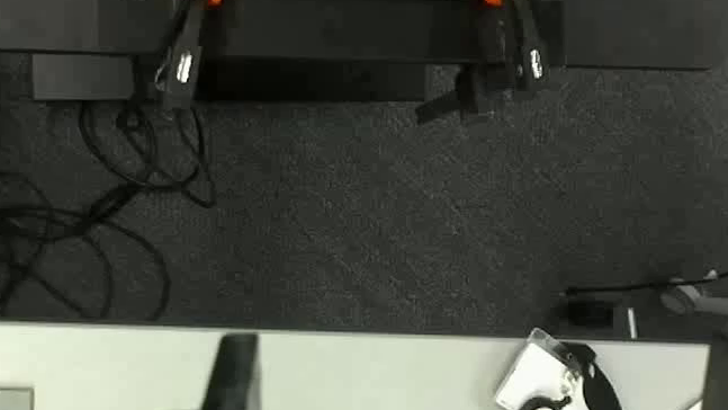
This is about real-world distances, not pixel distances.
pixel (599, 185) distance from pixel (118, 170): 829 millimeters
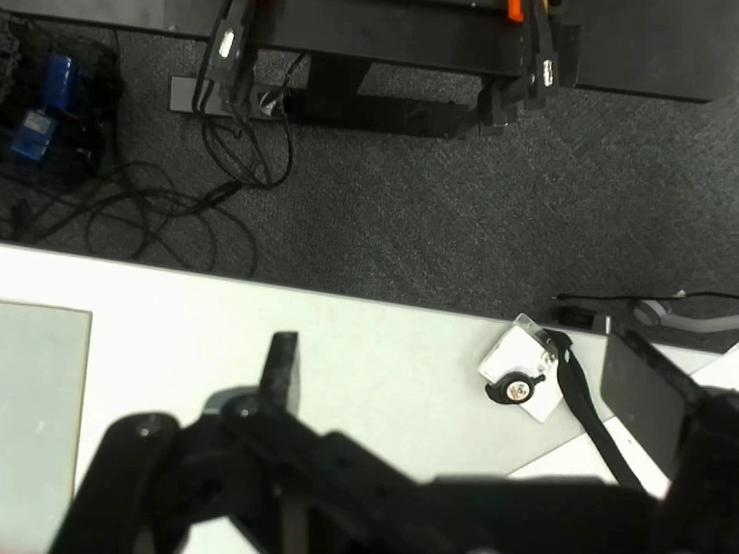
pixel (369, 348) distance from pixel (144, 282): 212 millimeters
